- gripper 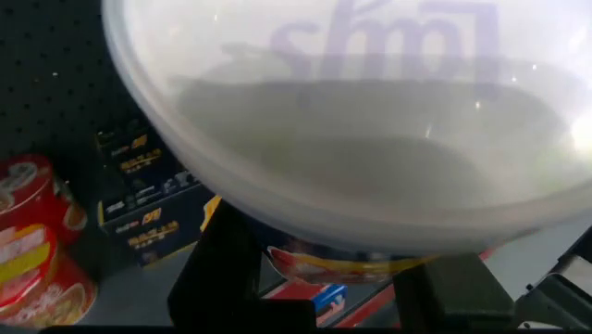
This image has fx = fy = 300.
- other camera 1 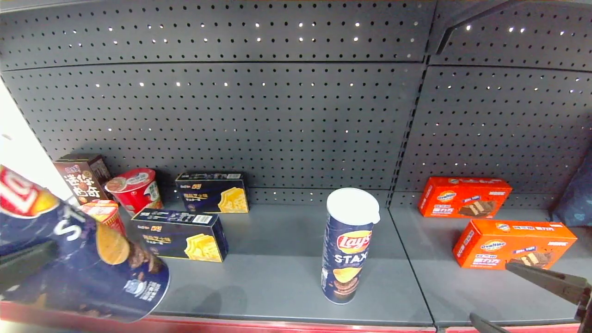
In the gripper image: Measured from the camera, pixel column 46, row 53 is 34 centimetres away.
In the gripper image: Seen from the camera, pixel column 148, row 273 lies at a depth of 38 centimetres.
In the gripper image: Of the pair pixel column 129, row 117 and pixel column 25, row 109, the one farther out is pixel column 129, row 117.
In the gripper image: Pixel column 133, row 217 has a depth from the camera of 32 centimetres.
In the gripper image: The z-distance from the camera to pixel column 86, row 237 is 42 centimetres.
